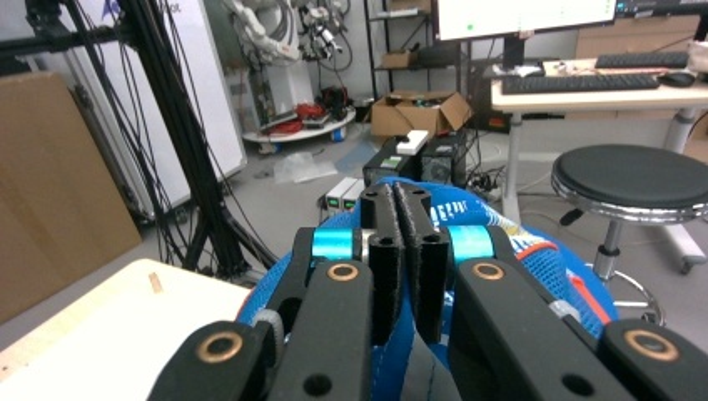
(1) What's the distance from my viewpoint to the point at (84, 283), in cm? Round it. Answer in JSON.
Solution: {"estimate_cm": 176}
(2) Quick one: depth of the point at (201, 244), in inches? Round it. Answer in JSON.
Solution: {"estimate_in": 54}
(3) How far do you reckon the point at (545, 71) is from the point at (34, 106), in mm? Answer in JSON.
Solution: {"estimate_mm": 2038}
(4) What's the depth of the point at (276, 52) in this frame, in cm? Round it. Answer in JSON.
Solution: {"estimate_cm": 254}
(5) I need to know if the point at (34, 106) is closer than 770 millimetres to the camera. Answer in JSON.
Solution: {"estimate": false}
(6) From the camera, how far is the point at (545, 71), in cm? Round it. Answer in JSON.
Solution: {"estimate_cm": 136}
